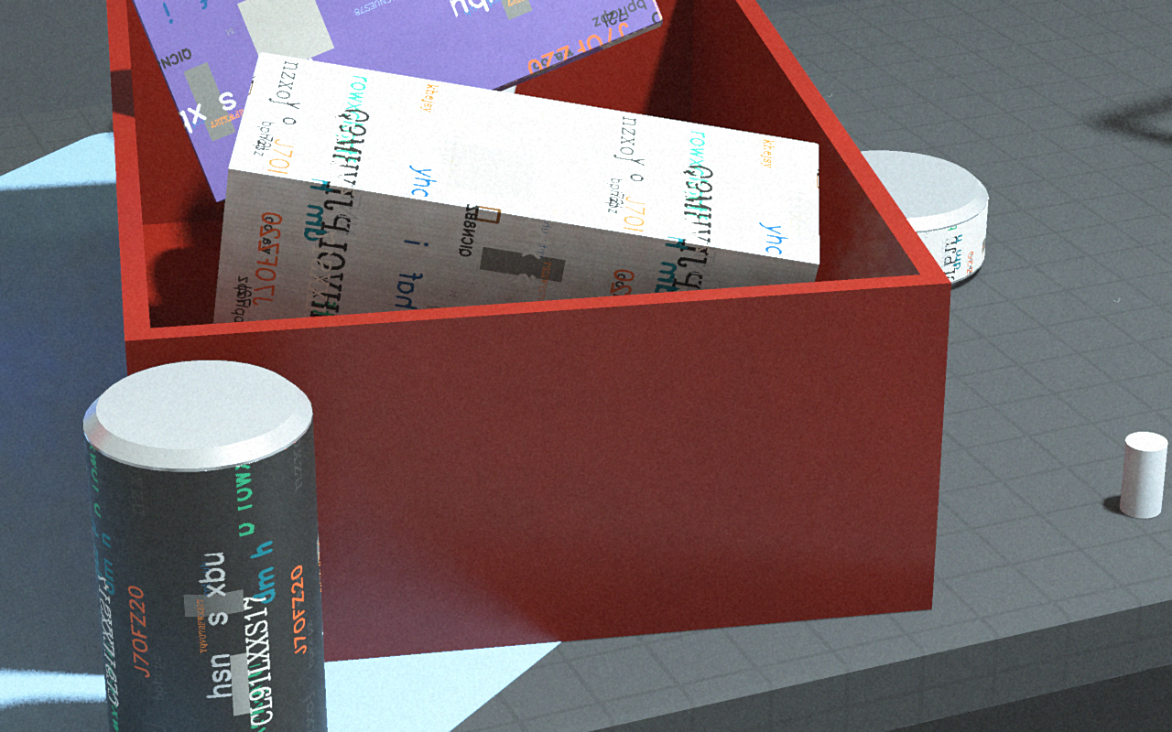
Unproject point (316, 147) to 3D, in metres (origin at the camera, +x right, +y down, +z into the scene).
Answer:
(-0.087, -0.070, 0.926)

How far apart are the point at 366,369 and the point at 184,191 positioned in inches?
15.16

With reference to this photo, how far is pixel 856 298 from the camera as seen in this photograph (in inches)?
35.83

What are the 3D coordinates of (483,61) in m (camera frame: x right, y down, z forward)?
(-0.037, -0.109, 1.031)

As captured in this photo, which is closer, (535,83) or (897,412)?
(897,412)

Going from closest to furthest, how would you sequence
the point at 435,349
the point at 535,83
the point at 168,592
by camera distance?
the point at 168,592, the point at 435,349, the point at 535,83

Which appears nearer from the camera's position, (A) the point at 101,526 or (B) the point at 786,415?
(A) the point at 101,526

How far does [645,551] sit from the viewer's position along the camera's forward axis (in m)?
0.937

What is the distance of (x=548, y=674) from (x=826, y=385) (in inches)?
5.09

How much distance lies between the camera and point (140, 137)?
124.0 centimetres

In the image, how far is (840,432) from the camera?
930 mm

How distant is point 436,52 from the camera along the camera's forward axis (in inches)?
40.58

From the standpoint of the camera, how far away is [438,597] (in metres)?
0.932

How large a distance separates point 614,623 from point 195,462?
0.195 m

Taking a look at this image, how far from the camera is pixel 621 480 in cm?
92.4

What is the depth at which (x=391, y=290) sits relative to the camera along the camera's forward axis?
3.078 feet

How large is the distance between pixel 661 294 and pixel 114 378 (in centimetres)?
30.4
